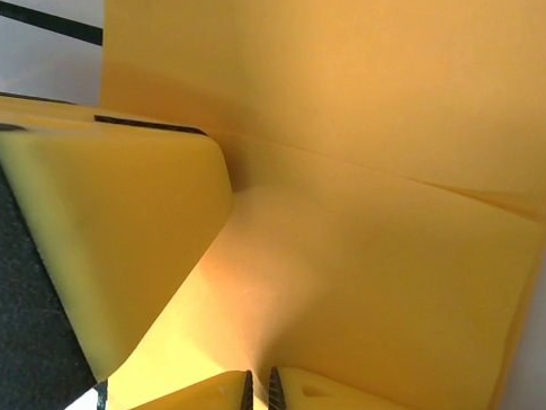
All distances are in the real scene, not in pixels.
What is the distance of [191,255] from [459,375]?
48 mm

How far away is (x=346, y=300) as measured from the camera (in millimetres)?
81

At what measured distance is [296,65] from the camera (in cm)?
7.9

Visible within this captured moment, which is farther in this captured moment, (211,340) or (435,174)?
(211,340)

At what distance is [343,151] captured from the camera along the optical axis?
77mm

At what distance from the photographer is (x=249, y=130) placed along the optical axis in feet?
0.285

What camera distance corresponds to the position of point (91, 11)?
0.107m

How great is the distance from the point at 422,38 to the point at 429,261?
0.034 meters

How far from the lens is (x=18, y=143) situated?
47 mm

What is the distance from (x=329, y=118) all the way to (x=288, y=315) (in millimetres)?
39

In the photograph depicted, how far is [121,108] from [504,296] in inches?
3.51

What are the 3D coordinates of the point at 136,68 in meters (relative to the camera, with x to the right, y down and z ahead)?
(-0.031, -0.031, 0.101)

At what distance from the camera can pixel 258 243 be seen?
0.295ft

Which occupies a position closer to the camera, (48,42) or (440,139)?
(440,139)

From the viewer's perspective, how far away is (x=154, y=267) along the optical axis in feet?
0.208

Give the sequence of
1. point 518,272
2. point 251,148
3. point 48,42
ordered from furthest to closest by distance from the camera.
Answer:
point 48,42 → point 251,148 → point 518,272

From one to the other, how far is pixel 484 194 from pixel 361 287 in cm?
2.6

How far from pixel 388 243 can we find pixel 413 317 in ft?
0.042

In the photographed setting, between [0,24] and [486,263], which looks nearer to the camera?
[486,263]

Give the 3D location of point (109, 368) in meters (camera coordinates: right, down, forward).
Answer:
(-0.022, 0.022, 0.058)

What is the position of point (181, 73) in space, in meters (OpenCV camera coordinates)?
(-0.019, -0.028, 0.094)

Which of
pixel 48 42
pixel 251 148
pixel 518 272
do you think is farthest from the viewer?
pixel 48 42

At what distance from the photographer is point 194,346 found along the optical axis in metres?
0.105
